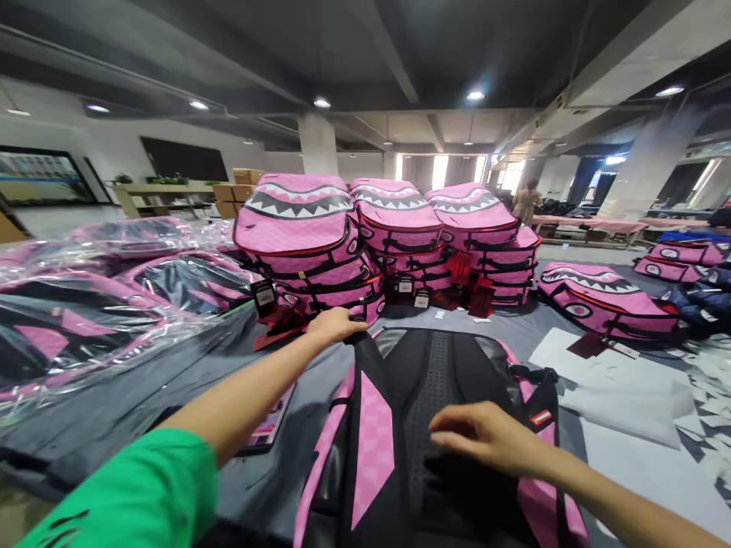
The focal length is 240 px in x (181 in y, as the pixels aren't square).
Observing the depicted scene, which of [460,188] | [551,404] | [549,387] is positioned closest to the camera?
[551,404]

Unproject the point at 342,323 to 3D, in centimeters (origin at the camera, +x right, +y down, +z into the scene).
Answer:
(-3.6, 10.7, 40.2)

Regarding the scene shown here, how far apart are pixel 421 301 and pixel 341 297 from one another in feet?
1.112

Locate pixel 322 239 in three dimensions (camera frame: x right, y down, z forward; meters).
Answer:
(-0.117, -0.130, 0.705)

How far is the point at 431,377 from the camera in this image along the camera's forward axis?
417mm

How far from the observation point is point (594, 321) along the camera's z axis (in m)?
0.684

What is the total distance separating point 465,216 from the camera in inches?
35.45

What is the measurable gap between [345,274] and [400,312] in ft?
1.020

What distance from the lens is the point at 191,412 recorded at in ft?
0.759

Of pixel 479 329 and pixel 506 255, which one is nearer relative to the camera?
pixel 479 329

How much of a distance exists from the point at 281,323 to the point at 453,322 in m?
0.563

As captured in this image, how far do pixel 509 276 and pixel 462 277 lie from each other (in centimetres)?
18.1

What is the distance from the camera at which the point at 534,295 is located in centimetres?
93.7

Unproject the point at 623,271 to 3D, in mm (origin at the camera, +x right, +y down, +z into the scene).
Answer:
(1616, -22, 1264)

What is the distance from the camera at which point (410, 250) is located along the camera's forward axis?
32.78 inches

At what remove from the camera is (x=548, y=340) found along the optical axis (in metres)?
0.669

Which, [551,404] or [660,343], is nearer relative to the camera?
[551,404]

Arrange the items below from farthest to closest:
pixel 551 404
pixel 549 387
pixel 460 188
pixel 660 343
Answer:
pixel 460 188 > pixel 660 343 > pixel 549 387 > pixel 551 404

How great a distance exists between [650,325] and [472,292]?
0.540 meters

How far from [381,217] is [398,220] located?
0.192 feet

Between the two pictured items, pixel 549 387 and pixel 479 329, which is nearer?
pixel 549 387

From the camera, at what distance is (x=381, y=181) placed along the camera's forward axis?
3.226 ft

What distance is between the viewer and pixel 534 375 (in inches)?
15.97
